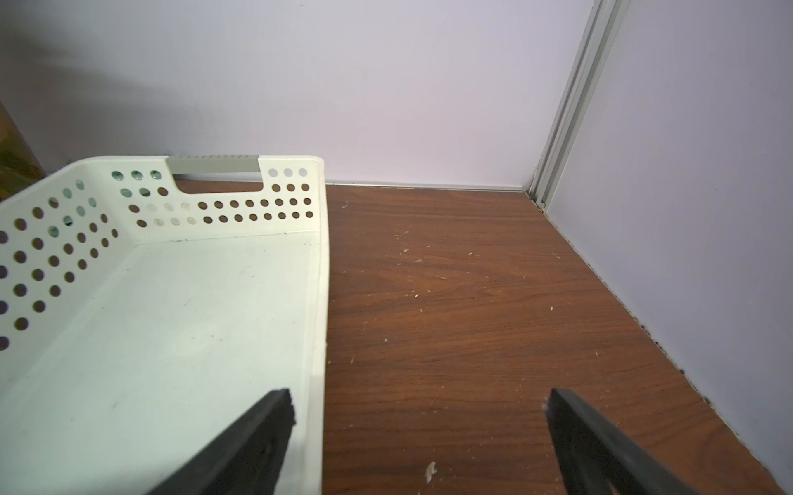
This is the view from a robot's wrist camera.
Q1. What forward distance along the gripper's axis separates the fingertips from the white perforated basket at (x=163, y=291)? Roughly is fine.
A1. 0.15 m

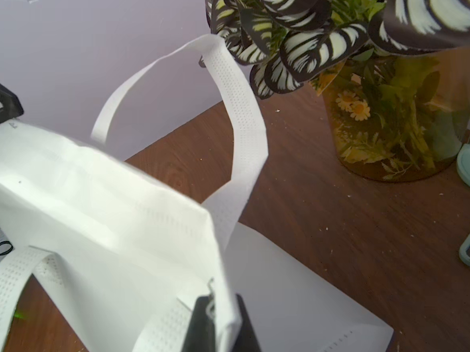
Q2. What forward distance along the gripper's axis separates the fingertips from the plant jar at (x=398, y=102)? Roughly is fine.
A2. 0.20 m

